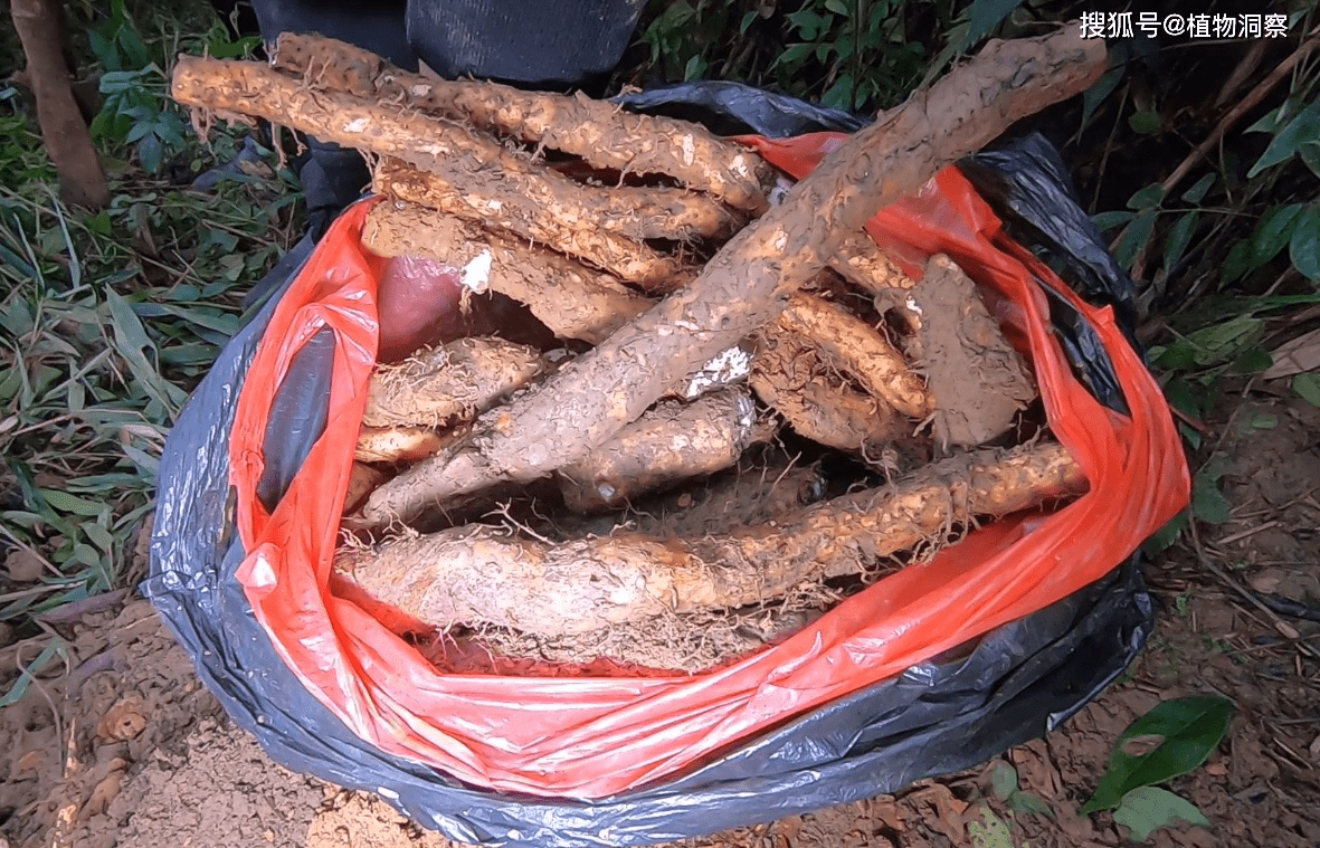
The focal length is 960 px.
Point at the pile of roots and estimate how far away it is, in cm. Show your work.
Position in the image: (662, 358)
Edges: (180, 101), (1078, 469)
Span in the image = sqrt((1078 - 180)^2 + (469 - 101)^2) = 970 px
Physical span ≈ 44.8 cm
Depth = focal length * physical span / span in the image = 960 * 44.8 / 970 = 44.3 cm
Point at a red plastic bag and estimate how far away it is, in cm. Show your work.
Position in the image: (759, 682)
Edges: (257, 616), (1181, 458)
Span in the image = sqrt((1181 - 257)^2 + (616 - 458)^2) = 937 px
Physical span ≈ 41.7 cm
Depth = focal length * physical span / span in the image = 960 * 41.7 / 937 = 42.7 cm
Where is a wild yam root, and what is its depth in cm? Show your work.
Position in the image: (694, 565)
Edges: (367, 592), (1085, 487)
Span in the image = sqrt((1085 - 367)^2 + (592 - 487)^2) = 726 px
Physical span ≈ 32.4 cm
Depth = focal length * physical span / span in the image = 960 * 32.4 / 726 = 42.8 cm
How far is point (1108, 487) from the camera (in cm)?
41.5
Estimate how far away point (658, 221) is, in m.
0.445
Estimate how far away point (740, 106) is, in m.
0.459
